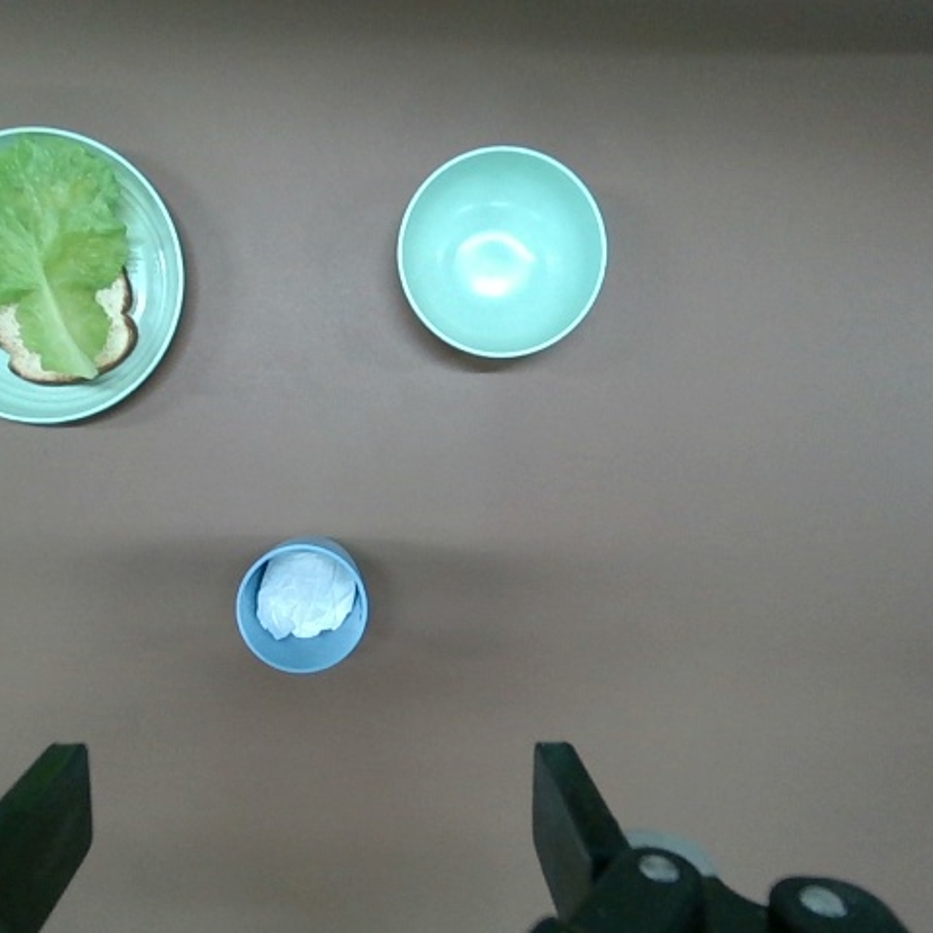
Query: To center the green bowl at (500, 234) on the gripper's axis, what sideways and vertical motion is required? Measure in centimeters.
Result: Right: 10.7 centimeters, then up: 19.8 centimeters
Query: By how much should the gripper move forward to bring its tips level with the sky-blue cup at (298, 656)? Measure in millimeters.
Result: 313 millimeters
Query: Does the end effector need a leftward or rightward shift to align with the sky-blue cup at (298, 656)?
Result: Left
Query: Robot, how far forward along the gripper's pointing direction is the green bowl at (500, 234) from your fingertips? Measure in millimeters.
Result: 381 millimeters
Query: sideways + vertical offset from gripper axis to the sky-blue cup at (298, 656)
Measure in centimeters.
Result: Left: 3.1 centimeters, then down: 8.2 centimeters
